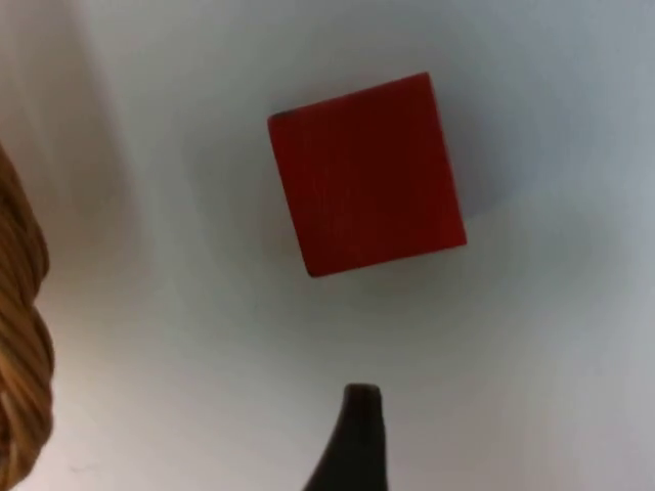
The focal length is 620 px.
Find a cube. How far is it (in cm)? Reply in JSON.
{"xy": [366, 172], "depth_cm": 18.0}
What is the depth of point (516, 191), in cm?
22.2
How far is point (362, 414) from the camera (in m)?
0.102
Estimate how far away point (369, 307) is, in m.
0.240
